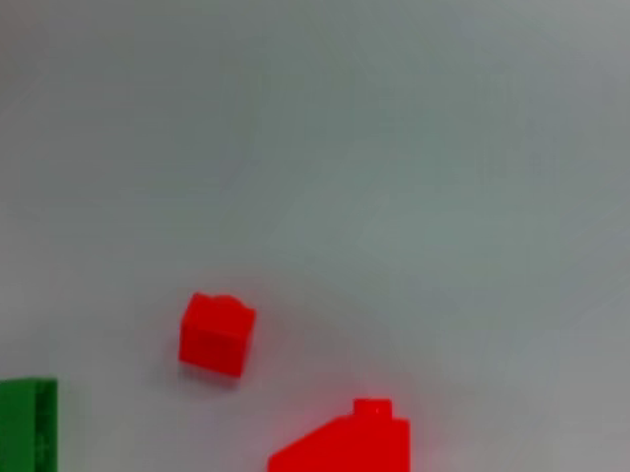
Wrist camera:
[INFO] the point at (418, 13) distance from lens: 21.4 cm
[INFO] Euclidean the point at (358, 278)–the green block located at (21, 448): 8.7 cm
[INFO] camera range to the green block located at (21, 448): 18.0 cm
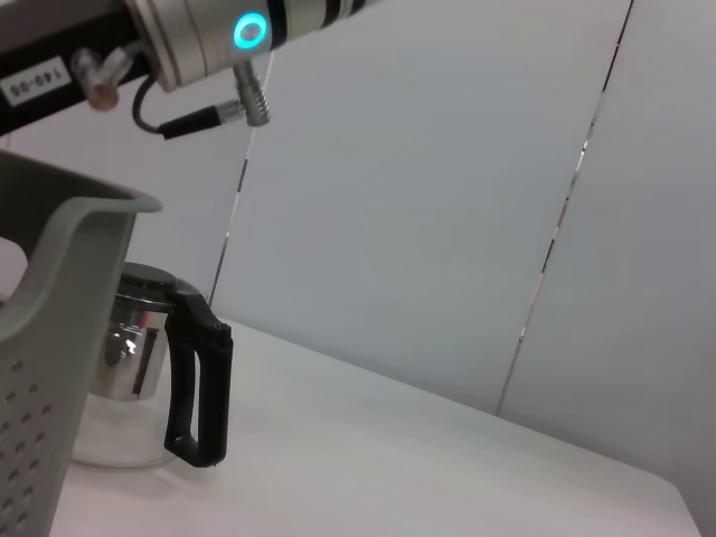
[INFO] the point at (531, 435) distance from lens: 77.5 cm
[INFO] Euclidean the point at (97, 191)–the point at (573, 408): 67.9 cm
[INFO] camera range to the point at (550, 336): 81.4 cm
